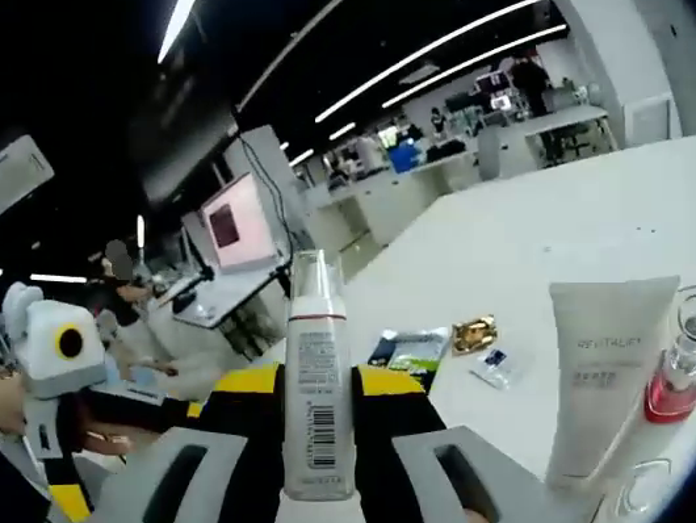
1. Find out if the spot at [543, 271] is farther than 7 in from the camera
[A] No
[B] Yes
[B]
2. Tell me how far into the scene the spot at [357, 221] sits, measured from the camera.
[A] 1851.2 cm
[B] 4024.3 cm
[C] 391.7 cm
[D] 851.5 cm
[C]
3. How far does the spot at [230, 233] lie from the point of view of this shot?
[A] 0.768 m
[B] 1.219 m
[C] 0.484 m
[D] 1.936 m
[A]
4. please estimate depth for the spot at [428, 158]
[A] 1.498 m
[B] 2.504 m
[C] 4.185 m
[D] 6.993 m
[B]
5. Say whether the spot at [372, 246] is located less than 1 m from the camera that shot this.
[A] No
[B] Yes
[A]
